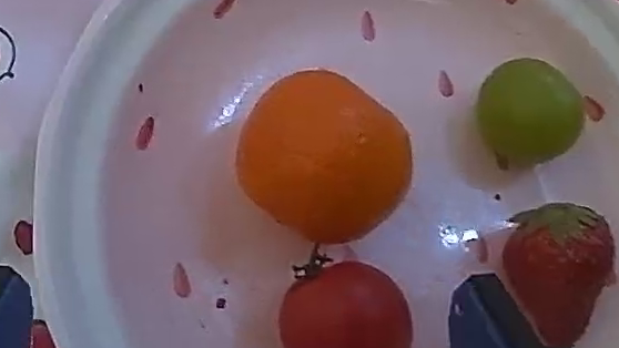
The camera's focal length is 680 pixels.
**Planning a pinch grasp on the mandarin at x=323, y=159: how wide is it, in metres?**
0.042 metres

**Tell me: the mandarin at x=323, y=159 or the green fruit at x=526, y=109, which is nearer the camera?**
the mandarin

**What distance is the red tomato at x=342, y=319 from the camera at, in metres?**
0.151 metres

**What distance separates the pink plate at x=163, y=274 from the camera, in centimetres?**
16.9 centimetres

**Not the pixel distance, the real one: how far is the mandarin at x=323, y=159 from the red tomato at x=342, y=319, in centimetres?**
3.8 centimetres

